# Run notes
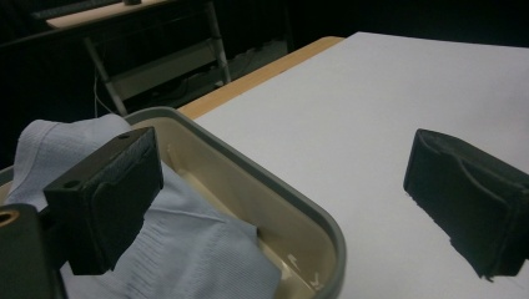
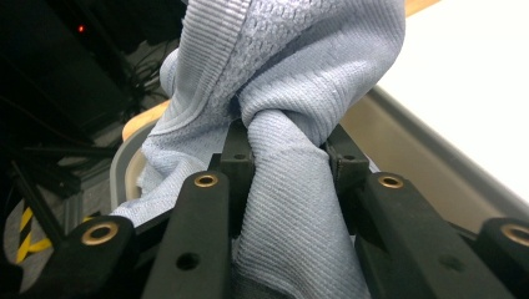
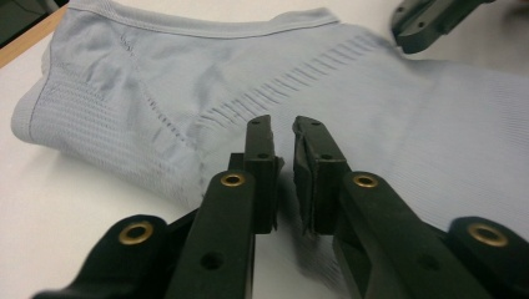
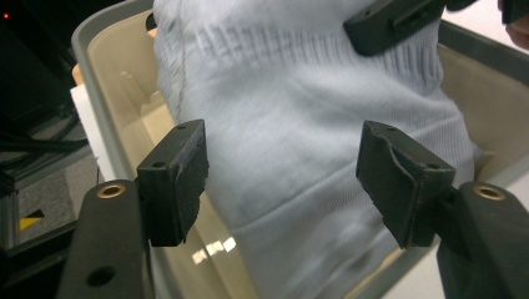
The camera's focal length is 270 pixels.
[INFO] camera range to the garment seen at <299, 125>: 13 centimetres
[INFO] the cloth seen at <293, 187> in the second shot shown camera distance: 8 centimetres
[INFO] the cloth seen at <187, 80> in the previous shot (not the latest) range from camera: 16 centimetres
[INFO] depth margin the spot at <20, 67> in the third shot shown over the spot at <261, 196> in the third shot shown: 20 centimetres
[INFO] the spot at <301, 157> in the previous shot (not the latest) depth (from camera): 9 centimetres
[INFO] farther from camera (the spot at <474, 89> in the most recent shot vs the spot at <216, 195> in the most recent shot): The spot at <474, 89> in the most recent shot
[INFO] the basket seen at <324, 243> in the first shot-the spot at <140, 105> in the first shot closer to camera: The basket seen at <324, 243> in the first shot
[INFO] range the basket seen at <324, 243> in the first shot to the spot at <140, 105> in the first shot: 212 centimetres
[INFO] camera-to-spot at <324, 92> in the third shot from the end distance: 9 centimetres
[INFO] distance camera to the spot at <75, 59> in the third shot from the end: 110 centimetres
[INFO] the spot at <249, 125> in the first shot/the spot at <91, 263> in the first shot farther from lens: The spot at <249, 125> in the first shot
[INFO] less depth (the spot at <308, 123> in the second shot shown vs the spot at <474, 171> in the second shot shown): The spot at <308, 123> in the second shot shown
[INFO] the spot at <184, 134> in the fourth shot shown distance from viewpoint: 9 centimetres
